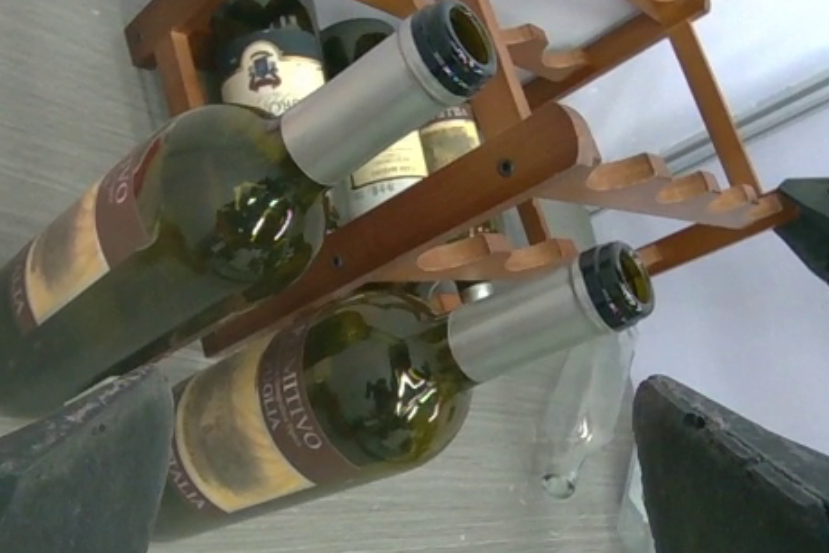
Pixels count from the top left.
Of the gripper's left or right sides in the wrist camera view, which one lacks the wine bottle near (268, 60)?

right

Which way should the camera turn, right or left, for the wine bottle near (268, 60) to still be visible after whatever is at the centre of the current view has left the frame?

left

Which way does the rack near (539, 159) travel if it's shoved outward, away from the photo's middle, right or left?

right

